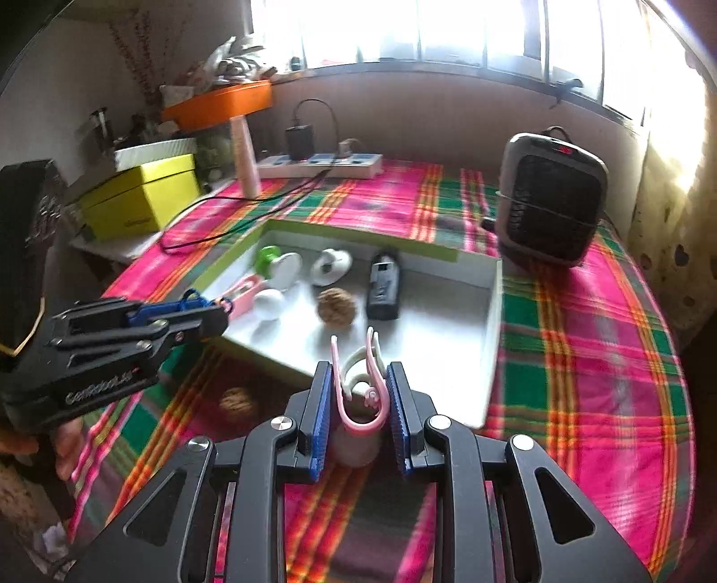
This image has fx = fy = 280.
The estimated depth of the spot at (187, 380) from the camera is 188 mm.
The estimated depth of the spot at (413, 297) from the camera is 230 mm.
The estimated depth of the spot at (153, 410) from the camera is 167 mm.
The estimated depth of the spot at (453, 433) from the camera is 72 mm.
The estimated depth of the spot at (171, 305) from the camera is 148 mm.
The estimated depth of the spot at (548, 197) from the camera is 205 mm.
